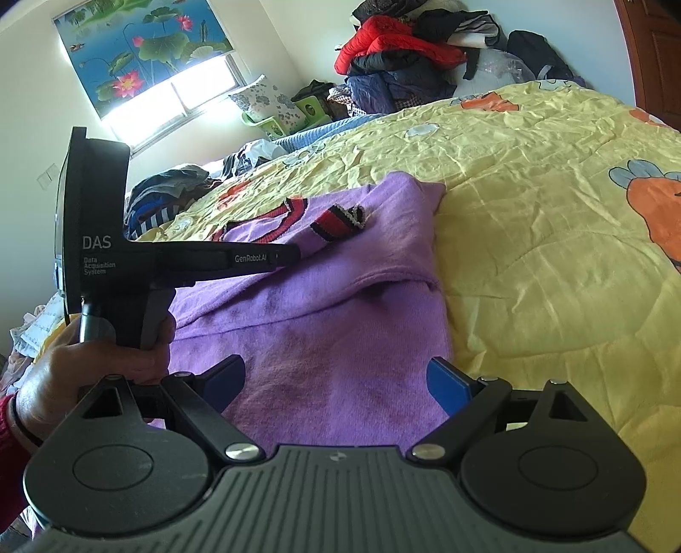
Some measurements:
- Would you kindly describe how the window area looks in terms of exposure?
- The uncovered part of the window is overexposed and appears almost pure white.
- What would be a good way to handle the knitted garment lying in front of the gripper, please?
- Pinch the soft fabric gently and lift it slowly, so that the knit doesn't snag or stretch.
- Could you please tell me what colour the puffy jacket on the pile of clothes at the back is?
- The puffy jacket on the pile is bright red.
- Could you estimate how far the surface at x=212, y=195 is from the camera? Use millimeters.
- 815 millimetres
- The cuff near x=338, y=223 from the sweater near x=340, y=306, distance? Use millimeters.
- 79 millimetres
- Which object, the cuff near x=338, y=223 or the sweater near x=340, y=306, has more distance to the camera?
- the cuff
- Please compare the surface at x=181, y=283 and the surface at x=400, y=203 and say which is nearer to the camera.
- the surface at x=181, y=283
